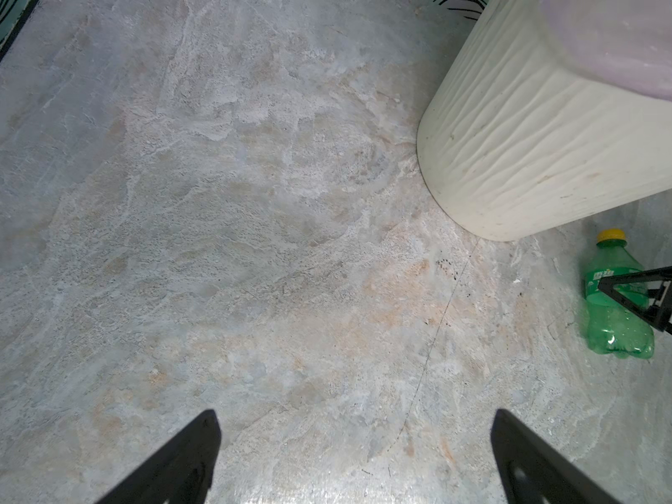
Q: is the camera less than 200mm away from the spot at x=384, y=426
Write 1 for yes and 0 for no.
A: 0
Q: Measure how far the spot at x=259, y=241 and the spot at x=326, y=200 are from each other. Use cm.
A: Best guess: 8.6cm.
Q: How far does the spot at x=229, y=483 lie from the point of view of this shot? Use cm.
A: The spot at x=229, y=483 sits about 23.5cm away.
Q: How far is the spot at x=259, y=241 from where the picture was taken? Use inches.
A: About 11.5in from the camera.
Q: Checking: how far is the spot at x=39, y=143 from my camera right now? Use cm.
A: Depth: 27.3cm.
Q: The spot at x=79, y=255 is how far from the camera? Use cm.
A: Depth: 25.6cm.
